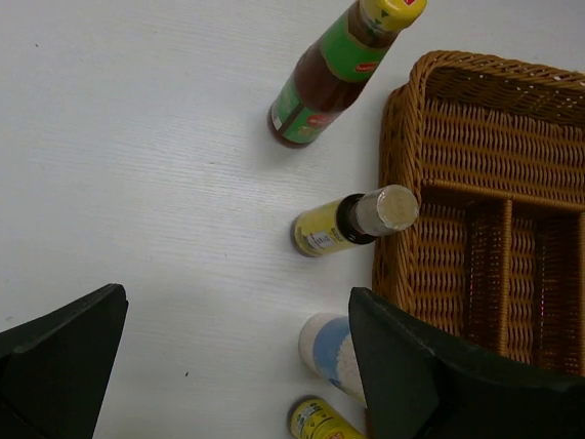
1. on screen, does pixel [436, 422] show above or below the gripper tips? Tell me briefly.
Pixel [436, 422] appears below the gripper tips in the picture.
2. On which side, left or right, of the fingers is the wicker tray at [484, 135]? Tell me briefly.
The wicker tray is positioned to the gripper's right.
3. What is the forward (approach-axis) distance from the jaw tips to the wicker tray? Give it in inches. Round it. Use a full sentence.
Ignoring sideways offset, the wicker tray is ahead of the fingertips along the gripper's axis by 11 in.
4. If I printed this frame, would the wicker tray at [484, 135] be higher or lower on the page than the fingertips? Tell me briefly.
In the frame, the wicker tray at [484, 135] appears higher than the fingertips.
